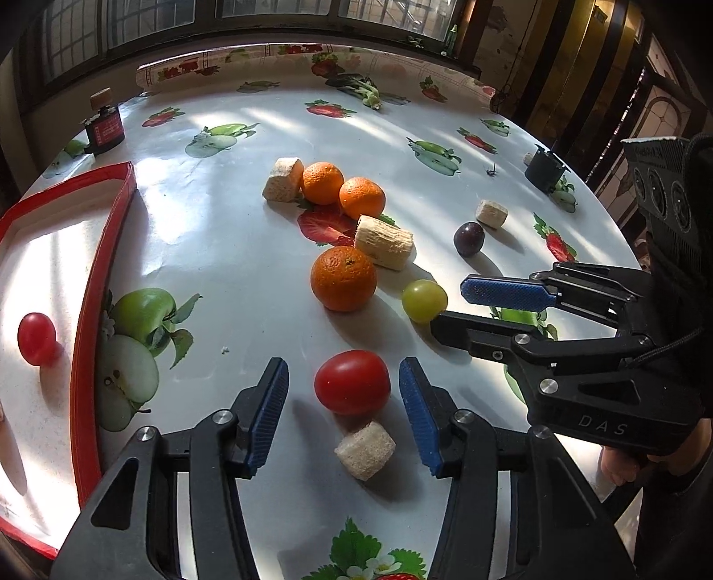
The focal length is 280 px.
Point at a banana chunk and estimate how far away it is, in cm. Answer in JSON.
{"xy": [366, 451], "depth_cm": 10.0}
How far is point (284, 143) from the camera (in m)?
0.26
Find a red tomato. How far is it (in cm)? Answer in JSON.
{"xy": [352, 383], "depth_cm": 11.1}
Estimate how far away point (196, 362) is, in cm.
12.7
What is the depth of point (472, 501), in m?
0.04
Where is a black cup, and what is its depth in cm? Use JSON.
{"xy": [545, 167], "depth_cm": 31.3}
